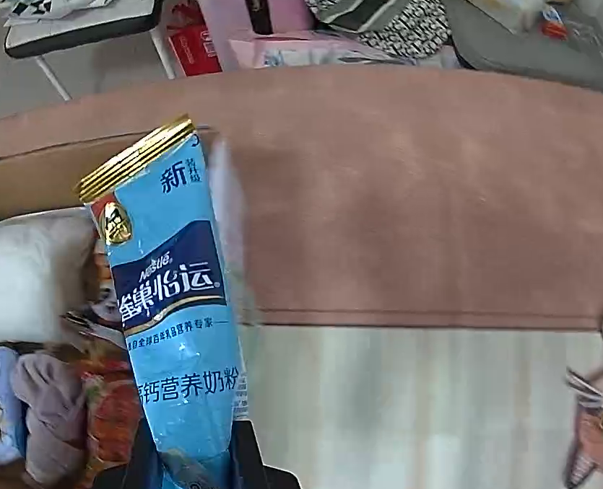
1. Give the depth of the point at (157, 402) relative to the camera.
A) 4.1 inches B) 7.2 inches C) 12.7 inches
A) 4.1 inches
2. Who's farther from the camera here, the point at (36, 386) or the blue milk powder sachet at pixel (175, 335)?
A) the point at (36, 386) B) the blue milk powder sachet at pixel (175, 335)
A) the point at (36, 386)
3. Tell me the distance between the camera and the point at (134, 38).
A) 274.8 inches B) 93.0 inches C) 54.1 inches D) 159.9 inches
C) 54.1 inches
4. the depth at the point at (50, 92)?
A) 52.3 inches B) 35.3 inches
A) 52.3 inches
